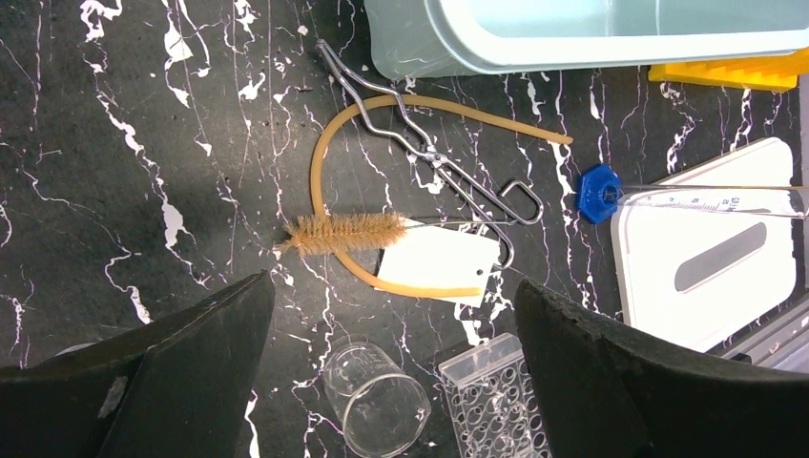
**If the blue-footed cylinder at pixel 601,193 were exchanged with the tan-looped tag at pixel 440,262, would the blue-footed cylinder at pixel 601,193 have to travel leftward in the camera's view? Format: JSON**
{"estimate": "yes"}

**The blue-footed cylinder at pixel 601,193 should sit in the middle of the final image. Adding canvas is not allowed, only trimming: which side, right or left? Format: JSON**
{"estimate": "left"}

